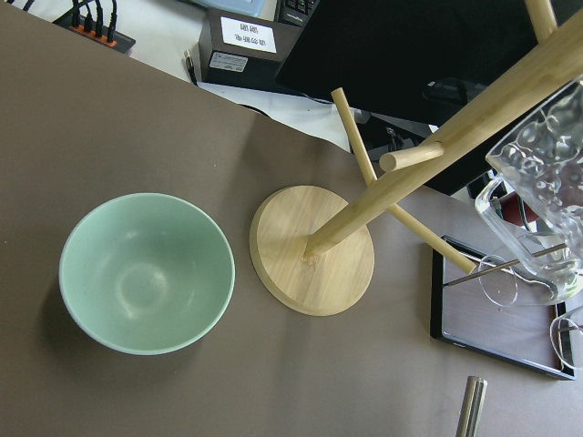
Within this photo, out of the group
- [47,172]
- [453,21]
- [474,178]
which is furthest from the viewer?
[474,178]

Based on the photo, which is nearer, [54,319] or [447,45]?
[54,319]

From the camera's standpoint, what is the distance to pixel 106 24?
56.8 centimetres

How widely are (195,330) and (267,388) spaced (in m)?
0.103

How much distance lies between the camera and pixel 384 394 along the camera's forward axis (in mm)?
437

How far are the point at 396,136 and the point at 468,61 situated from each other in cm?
21.4

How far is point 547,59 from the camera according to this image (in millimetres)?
211

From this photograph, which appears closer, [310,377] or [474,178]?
[310,377]

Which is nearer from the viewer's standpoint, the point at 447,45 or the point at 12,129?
the point at 12,129

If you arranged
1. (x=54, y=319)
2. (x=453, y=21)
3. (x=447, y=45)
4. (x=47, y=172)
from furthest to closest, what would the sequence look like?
(x=447, y=45)
(x=453, y=21)
(x=47, y=172)
(x=54, y=319)

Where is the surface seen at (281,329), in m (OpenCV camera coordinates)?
(-0.011, 0.112, 0.420)

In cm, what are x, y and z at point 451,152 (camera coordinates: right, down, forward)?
(10.4, -4.3, 27.7)

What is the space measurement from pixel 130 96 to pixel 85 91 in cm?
4.5

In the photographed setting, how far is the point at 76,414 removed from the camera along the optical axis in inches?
12.88

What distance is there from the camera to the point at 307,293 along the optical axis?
436 mm

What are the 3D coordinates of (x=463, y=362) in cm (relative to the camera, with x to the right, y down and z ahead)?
(20.0, 17.1, 49.2)

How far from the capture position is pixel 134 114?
450 millimetres

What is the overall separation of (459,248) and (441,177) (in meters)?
0.110

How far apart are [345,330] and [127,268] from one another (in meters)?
0.229

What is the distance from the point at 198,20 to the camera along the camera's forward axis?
0.677 meters

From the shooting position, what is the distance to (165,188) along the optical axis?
43.1 centimetres

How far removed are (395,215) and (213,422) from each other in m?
0.237

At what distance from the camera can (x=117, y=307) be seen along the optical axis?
1.167 ft
